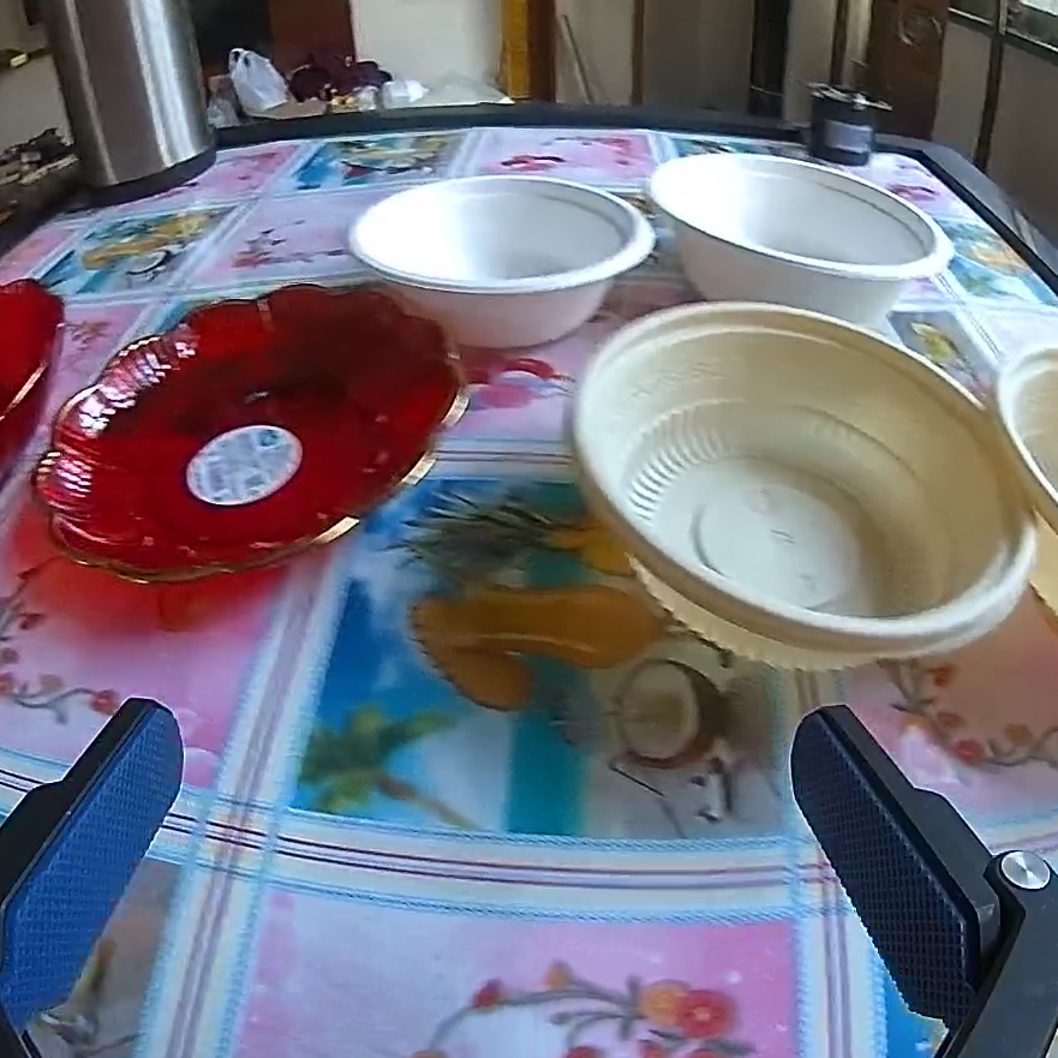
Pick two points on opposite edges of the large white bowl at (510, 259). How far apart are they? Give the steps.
True size: about 11.0 cm
Opposite edges: (362, 262), (639, 262)
Size in pixels = 639 - 362 = 277 px
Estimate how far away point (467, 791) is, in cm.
18.0
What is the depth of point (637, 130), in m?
0.574
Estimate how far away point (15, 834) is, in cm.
7.0
